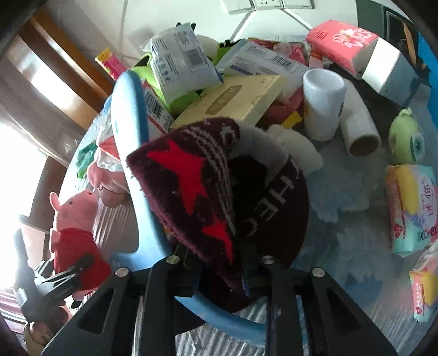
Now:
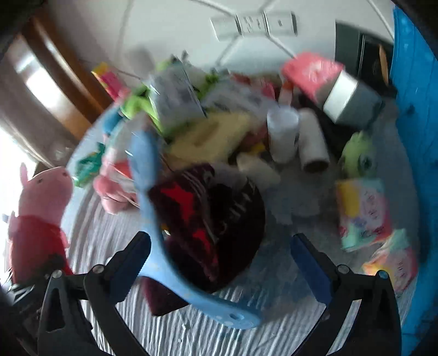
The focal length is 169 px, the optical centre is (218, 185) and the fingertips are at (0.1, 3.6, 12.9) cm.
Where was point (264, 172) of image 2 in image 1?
[305, 148]
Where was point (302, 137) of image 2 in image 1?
[345, 108]
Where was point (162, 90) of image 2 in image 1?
[164, 52]
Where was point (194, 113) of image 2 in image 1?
[206, 78]
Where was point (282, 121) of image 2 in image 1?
[324, 83]
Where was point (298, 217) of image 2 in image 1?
[345, 212]
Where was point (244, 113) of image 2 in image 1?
[272, 75]
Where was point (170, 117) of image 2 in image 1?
[175, 84]
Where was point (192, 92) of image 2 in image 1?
[202, 53]
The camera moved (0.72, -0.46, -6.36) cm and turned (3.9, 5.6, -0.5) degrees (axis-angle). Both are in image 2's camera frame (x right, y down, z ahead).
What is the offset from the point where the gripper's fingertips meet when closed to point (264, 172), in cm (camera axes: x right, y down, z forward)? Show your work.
Match in image 1: (305, 148)
Lens distortion: too large to triangulate
Estimated depth ≈ 20.3 cm
Right of the camera ≈ 5.6 cm
Down from the camera ≈ -1.7 cm
Offset = (right, down, depth) - fingertips = (5.6, -1.7, 20.3) - (0.1, 3.6, 12.9) = (5.5, -5.3, 7.4) cm
Between the fingers? no
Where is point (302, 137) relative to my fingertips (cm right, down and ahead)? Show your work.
Match in image 1: (345, 108)
Lens distortion: too large to triangulate
Estimated depth ≈ 21.8 cm
Right of the camera ≈ 12.2 cm
Down from the camera ≈ -7.1 cm
Offset = (right, down, depth) - fingertips = (12.2, -7.1, 21.8) - (0.1, 3.6, 12.9) = (12.1, -10.7, 8.9) cm
Between the fingers? no
